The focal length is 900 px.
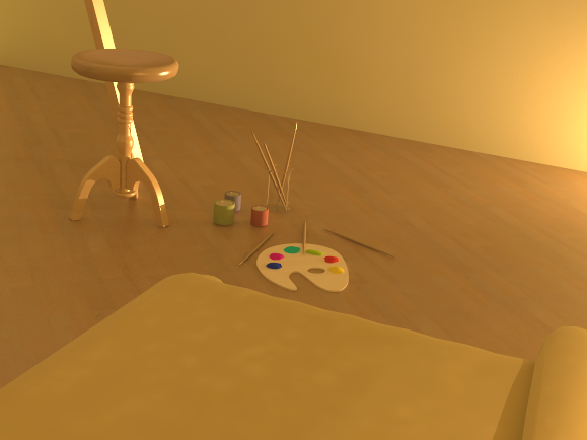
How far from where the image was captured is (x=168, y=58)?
3.05 m

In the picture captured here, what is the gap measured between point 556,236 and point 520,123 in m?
1.04

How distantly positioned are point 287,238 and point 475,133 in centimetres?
158

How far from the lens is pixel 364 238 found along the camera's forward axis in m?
3.13

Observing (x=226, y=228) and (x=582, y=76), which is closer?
(x=226, y=228)

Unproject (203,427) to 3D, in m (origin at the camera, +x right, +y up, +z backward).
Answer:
(-0.12, -0.29, -1.25)

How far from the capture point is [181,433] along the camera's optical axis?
4.03 feet

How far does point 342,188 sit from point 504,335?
1278mm

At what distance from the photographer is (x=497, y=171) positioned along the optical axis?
402 centimetres

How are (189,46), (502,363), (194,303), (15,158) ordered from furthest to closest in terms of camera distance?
(189,46) → (15,158) → (194,303) → (502,363)

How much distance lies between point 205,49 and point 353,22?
843 mm

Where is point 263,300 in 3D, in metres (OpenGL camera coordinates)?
(-0.05, -0.15, -1.63)

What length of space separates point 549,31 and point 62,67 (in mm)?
2711

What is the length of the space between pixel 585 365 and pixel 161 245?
1.81 m

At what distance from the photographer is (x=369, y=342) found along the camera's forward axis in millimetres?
1512

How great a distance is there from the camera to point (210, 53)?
4.74m

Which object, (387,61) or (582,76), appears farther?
(387,61)

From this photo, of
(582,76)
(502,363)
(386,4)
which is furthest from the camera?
(386,4)

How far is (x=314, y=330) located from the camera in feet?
5.05

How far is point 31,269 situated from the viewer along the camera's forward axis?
270 cm

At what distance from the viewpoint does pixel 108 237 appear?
2.97 m

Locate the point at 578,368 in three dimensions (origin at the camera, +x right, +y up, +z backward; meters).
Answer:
(0.43, -0.22, -1.34)

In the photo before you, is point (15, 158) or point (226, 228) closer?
point (226, 228)
